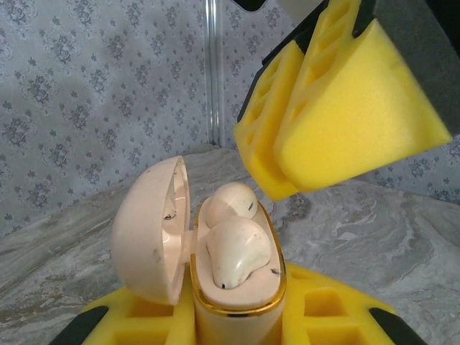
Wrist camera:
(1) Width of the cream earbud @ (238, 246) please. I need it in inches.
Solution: It measures about 0.5 in.
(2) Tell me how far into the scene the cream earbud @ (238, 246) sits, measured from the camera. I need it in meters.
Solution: It's about 0.061 m away.
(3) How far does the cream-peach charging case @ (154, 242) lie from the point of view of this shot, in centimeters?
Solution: 5.5 cm.
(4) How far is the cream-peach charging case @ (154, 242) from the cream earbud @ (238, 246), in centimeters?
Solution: Approximately 1.8 cm.
